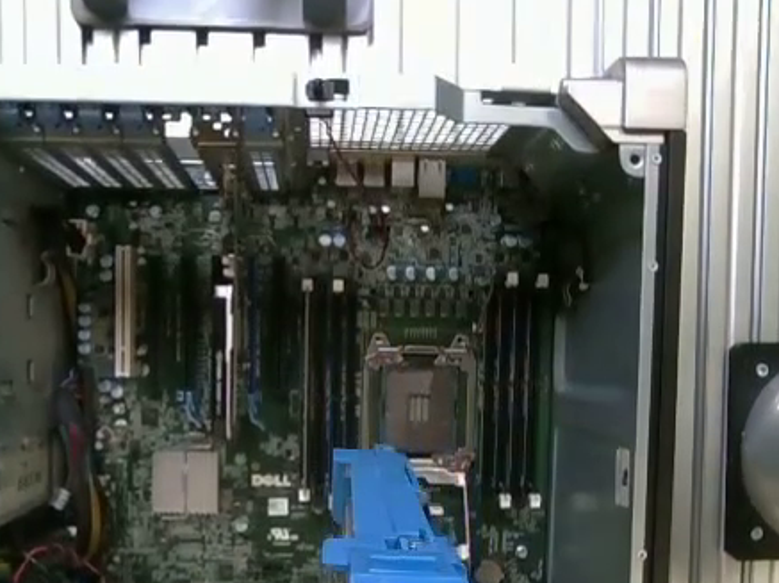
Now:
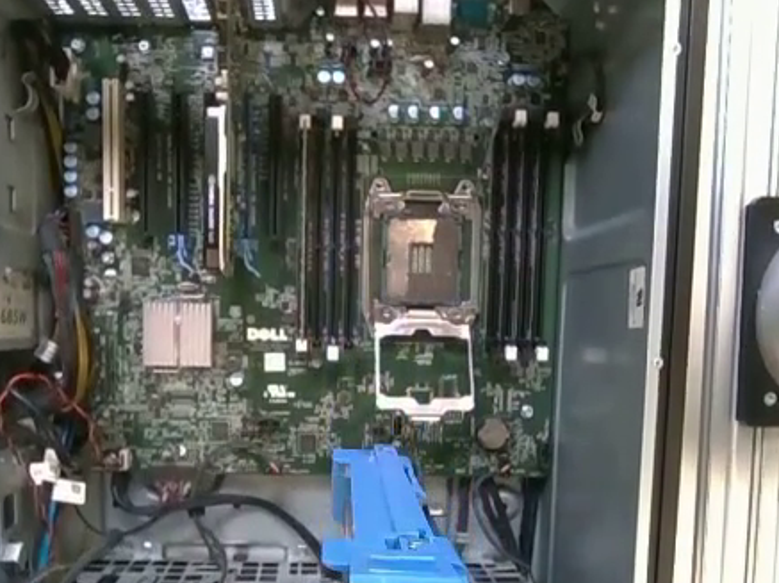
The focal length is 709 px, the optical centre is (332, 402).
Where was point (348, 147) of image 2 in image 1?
[348, 304]
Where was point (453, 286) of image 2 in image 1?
[450, 434]
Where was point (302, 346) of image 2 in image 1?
[304, 495]
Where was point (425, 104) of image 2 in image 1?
[421, 263]
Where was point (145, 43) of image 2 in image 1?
[156, 208]
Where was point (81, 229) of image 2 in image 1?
[93, 384]
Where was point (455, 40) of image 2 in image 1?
[449, 205]
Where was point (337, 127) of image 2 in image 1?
[338, 289]
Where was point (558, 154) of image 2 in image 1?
[549, 309]
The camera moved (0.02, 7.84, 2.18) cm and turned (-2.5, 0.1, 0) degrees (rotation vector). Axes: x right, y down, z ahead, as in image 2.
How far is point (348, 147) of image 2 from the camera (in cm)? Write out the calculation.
In image 1: (348, 304)
Lens distortion: small
Without the rotation = (348, 304) rotated by (2.5, -0.1, 0) degrees = (347, 272)
Shift in y = 272 − 147 = 125 px
Pixels from centre = 272 − 402 = -130 px
Depth = (focal length × move down − pixels from centre × move ahead) / shift = (709 × 7.84 − (-130) × 2.18) / 125 = (5558.56 − (-283.4)) / 125 = 5841.96 / 125 = 46.7 cm
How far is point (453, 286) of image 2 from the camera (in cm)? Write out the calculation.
In image 1: (450, 434)
Lens distortion: small
Without the rotation = (450, 434) rotated by (2.5, -0.1, 0) degrees = (449, 403)
Shift in y = 403 − 286 = 117 px
Pixels from centre = 403 − 402 = 1 px
Depth = (focal length × move down − pixels from centre × move ahead) / shift = (709 × 7.84 − 1 × 2.18) / 117 = (5558.56 − 2.18) / 117 = 5556.38 / 117 = 47.5 cm
